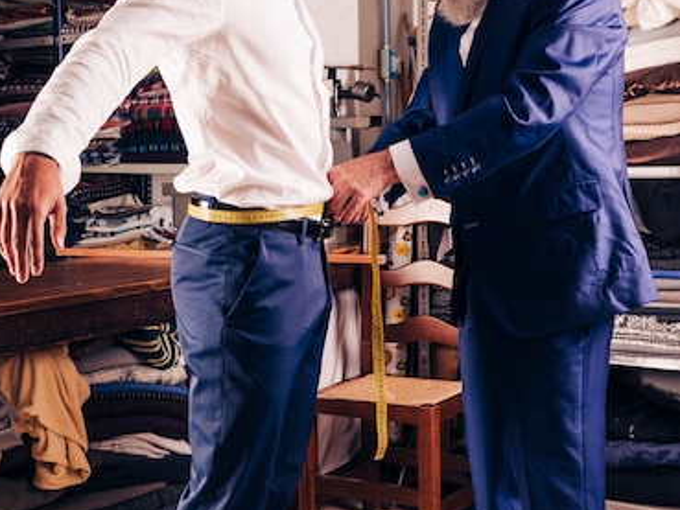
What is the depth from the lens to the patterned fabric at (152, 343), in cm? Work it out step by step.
Edges: (116, 343), (179, 343)
Physical size across the line of sight ≈ 16.7 cm
Apparent size = 179 − 116 = 63 px
Focal length ≈ 1180 px
Depth = focal length × physical size / apparent size = 1180 × 16.7 / 63 = 312.8 cm
